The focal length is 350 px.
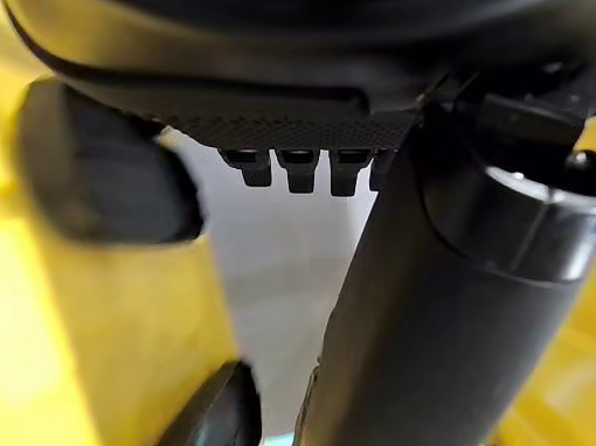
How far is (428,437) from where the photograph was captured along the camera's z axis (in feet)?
0.24

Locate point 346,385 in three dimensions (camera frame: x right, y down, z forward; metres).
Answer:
(0.011, 0.035, 0.077)

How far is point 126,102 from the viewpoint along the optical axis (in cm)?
6.3

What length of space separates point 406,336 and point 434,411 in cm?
1.9

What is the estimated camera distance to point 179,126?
0.07 meters

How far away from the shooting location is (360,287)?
0.07 metres

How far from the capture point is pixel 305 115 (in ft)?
0.21

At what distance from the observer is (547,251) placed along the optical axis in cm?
4.8

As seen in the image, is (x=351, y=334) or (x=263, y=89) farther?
(x=351, y=334)

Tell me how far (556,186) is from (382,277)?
31mm

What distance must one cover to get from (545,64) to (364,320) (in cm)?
5.2

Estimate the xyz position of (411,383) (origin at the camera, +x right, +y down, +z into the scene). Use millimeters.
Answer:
(22, 31, 68)

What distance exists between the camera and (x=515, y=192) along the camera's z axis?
46 millimetres

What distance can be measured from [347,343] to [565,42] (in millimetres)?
64

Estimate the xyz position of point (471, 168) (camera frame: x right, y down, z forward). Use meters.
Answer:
(0.025, -0.008, 0.049)

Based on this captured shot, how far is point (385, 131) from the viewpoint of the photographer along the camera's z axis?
69 mm

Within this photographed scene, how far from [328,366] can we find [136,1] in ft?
0.26

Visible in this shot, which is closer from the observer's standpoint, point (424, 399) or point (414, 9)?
point (414, 9)

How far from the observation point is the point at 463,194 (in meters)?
0.05

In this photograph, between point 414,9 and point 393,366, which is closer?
point 414,9
